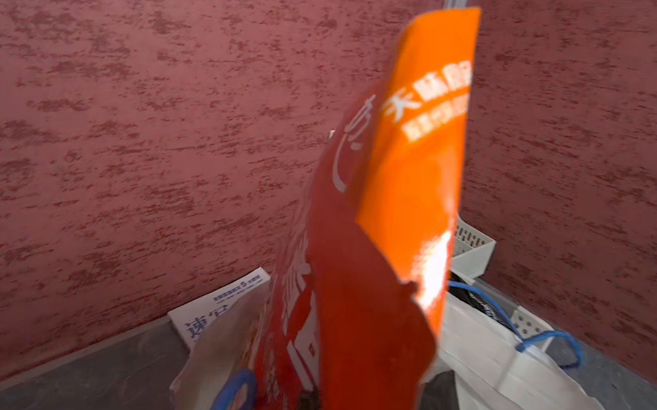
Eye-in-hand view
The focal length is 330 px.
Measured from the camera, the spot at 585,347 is 0.645 metres away.
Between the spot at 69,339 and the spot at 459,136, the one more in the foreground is the spot at 459,136.
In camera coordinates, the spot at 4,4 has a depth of 0.333 metres.
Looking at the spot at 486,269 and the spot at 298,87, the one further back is the spot at 486,269.
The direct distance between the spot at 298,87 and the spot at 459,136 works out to 0.564 metres.
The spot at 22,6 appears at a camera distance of 0.342 metres.
